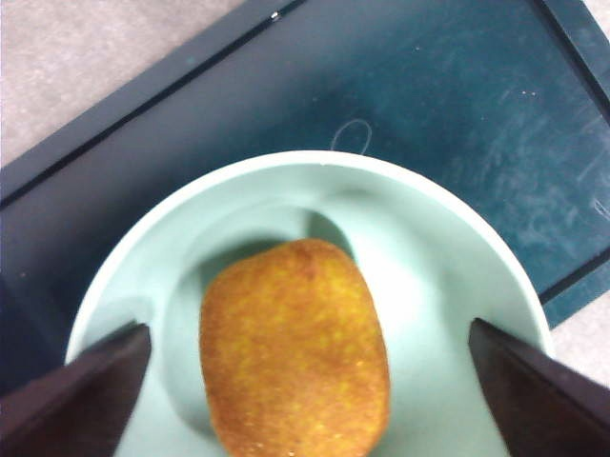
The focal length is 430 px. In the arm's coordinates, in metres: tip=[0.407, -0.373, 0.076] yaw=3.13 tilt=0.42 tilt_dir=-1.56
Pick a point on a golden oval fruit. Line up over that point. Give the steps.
Golden oval fruit: pixel (294, 347)
Where the gripper would land: (315, 332)
Offset right in the picture ≈ -0.006 m
Offset up in the picture ≈ -0.003 m
Picture right, in the arm's axes = (cos(yaw), sin(yaw)) = (cos(3.13), sin(3.13)) = (-1.000, 0.012)
Picture up, in the arm's axes = (-sin(yaw), cos(yaw)) = (-0.012, -1.000)
Move = offset right · picture right + offset up · picture up = -0.006 · (-1.000, 0.012) + (-0.003) · (-0.012, -1.000) = (0.006, 0.003) m
Target = tip + move = (0.407, -0.373) + (0.006, 0.003) = (0.413, -0.370) m
Distance to move = √(0.006² + 0.003²) = 0.007 m
Lined up before the move (within 0.02 m)? 0.007 < 0.02, so yes
